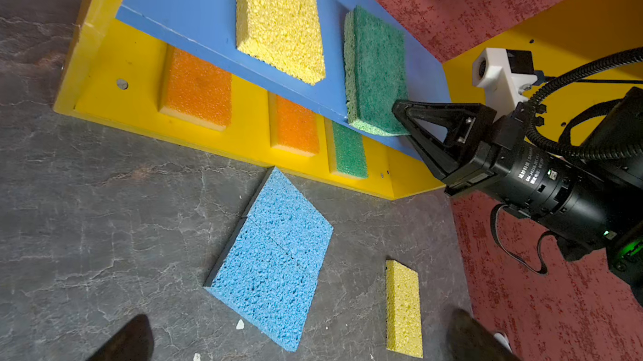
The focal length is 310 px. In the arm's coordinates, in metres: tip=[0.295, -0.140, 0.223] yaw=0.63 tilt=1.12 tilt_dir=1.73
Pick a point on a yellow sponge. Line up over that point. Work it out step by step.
Yellow sponge: at (277, 14)
Where the gripper would land: (101, 325)
Error right in the image ~ 0.029 m
Error up in the image ~ 0.194 m
Image right, in the arm's axes = (cos(yaw), sin(yaw)) = (cos(0.63), sin(0.63)) = (0.808, 0.589)
Image up, in the arm's axes = (-sin(yaw), cos(yaw)) = (-0.589, 0.808)
Move = error right * image right + error up * image up = 0.029 * (0.808, 0.589) + 0.194 * (-0.589, 0.808) = (-0.091, 0.174) m
Goal = tip + move = (0.295, -0.140) + (-0.091, 0.174) = (0.204, 0.034) m
Distance to move = sqrt((-0.091)**2 + 0.174**2) = 0.196 m
Already lined up (within 0.02 m)? 0.196 >= 0.02, so no
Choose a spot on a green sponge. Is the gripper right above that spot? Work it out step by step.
Green sponge: at (372, 39)
Where the gripper would land: (101, 325)
Error right in the image ~ 0.145 m
Error up in the image ~ 0.243 m
Image right, in the arm's axes = (cos(yaw), sin(yaw)) = (cos(0.63), sin(0.63)) = (0.808, 0.589)
Image up, in the arm's axes = (-sin(yaw), cos(yaw)) = (-0.589, 0.808)
Move = error right * image right + error up * image up = 0.145 * (0.808, 0.589) + 0.243 * (-0.589, 0.808) = (-0.026, 0.282) m
Goal = tip + move = (0.295, -0.140) + (-0.026, 0.282) = (0.269, 0.142) m
Distance to move = sqrt((-0.026)**2 + 0.282**2) = 0.283 m
Lined up (within 0.02 m)? 0.283 >= 0.02, so no
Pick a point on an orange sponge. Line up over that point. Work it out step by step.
Orange sponge: at (194, 98)
Where the gripper would land: (101, 325)
Error right in the image ~ 0.028 m
Error up in the image ~ 0.189 m
Image right, in the arm's axes = (cos(yaw), sin(yaw)) = (cos(0.63), sin(0.63)) = (0.808, 0.589)
Image up, in the arm's axes = (-sin(yaw), cos(yaw)) = (-0.589, 0.808)
Move = error right * image right + error up * image up = 0.028 * (0.808, 0.589) + 0.189 * (-0.589, 0.808) = (-0.089, 0.169) m
Goal = tip + move = (0.295, -0.140) + (-0.089, 0.169) = (0.206, 0.029) m
Distance to move = sqrt((-0.089)**2 + 0.169**2) = 0.191 m
Already lined up (within 0.02 m)? 0.191 >= 0.02, so no
